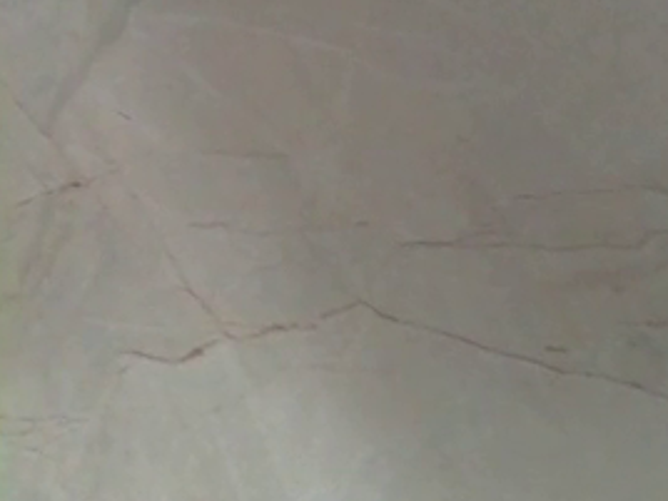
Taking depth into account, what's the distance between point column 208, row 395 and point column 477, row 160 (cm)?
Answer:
8.7 cm
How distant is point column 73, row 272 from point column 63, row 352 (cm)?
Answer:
2.2 cm
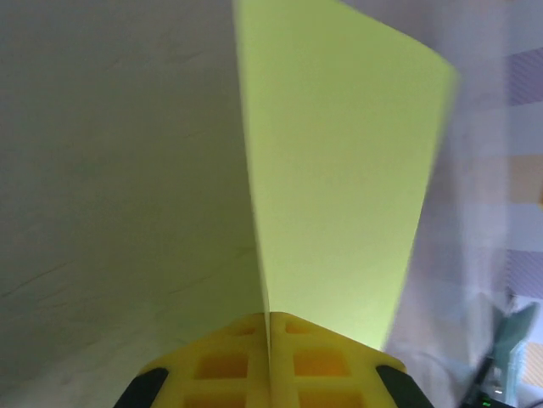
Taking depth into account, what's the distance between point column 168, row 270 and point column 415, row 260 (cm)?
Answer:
22.6 cm
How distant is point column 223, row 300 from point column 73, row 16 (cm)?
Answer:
10.9 cm
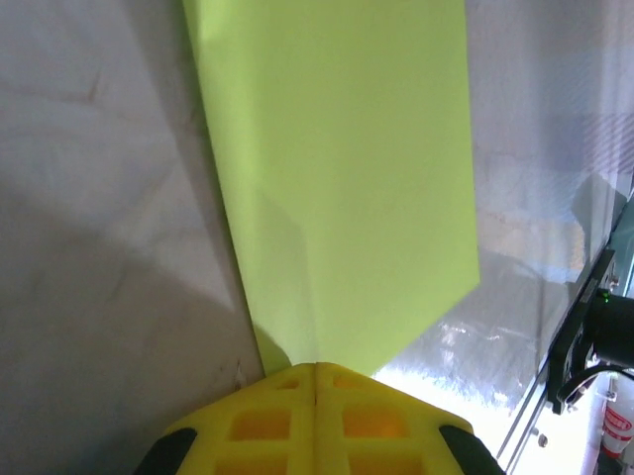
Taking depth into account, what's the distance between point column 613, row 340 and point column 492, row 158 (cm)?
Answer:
28.3 cm
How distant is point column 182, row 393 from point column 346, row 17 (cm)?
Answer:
8.5 cm
